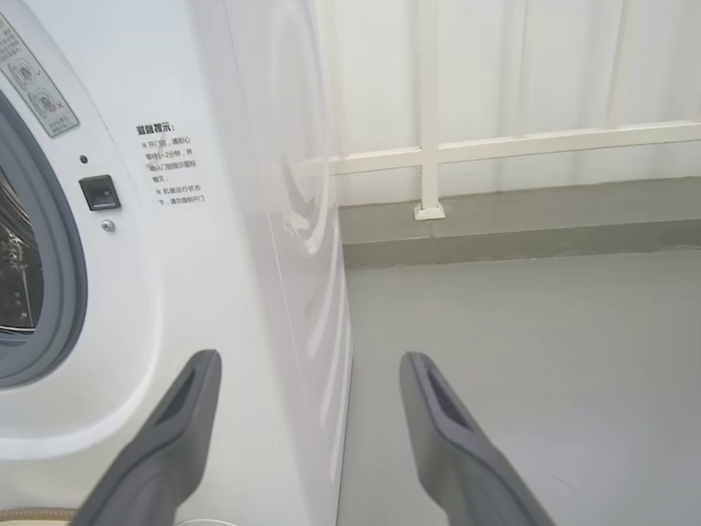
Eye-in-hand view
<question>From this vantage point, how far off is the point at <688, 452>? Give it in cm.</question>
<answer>62.3 cm</answer>
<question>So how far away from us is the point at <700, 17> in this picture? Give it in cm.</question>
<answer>109.8 cm</answer>
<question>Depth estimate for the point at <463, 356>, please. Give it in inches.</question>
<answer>33.3 in</answer>
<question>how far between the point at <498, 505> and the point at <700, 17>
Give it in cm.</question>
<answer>137.2 cm</answer>
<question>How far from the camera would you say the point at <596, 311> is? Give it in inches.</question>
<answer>36.9 in</answer>
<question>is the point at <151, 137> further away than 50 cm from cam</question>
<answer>no</answer>
